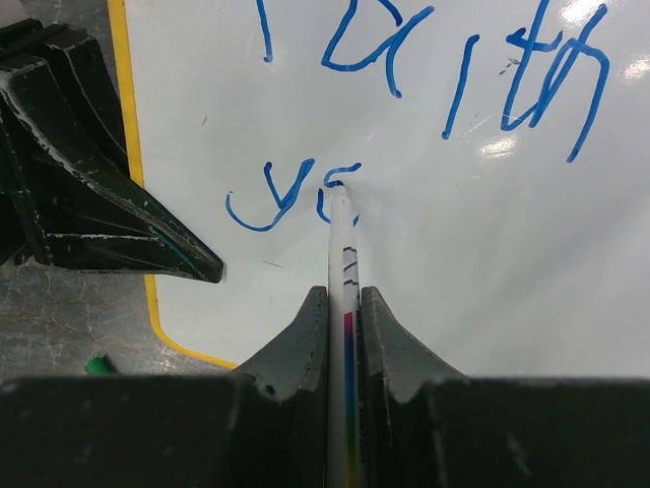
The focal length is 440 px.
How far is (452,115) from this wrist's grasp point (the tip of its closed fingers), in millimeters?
74

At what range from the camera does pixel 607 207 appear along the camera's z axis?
161 millimetres

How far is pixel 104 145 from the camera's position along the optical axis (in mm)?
203

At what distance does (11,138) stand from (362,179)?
0.14 m

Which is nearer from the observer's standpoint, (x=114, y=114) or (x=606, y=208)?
(x=606, y=208)

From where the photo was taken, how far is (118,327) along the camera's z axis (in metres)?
0.32

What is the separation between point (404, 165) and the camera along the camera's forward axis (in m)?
0.17

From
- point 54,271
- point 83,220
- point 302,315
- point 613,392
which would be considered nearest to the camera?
point 613,392

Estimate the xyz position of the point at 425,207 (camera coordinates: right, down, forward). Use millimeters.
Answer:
(42, -15, 181)

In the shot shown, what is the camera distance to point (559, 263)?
0.600 ft

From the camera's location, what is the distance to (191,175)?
198 millimetres

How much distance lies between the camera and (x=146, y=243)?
21.9cm

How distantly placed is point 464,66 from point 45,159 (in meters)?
0.17

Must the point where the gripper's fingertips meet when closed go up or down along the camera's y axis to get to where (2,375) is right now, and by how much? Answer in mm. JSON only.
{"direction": "down", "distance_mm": 72}

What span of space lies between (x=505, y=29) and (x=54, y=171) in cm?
18.6

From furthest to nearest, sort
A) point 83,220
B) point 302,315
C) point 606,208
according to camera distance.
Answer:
1. point 83,220
2. point 606,208
3. point 302,315

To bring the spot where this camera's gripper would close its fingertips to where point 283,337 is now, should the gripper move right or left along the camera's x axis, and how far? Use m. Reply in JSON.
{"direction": "left", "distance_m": 0.018}

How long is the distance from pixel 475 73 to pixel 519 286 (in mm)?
101

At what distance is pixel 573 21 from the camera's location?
12.7cm

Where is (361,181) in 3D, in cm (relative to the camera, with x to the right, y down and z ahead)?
(1.5, -2.6, 18.0)

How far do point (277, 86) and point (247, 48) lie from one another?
16mm

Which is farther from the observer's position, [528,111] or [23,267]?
[23,267]

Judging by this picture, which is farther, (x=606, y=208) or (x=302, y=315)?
(x=606, y=208)

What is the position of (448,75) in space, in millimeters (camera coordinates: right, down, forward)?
(42, -57, 145)

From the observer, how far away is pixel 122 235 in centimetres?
21.3

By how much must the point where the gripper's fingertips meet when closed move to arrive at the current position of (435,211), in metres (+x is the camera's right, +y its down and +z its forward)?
(0.038, -0.031, 0.032)

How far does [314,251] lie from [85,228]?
0.11 m
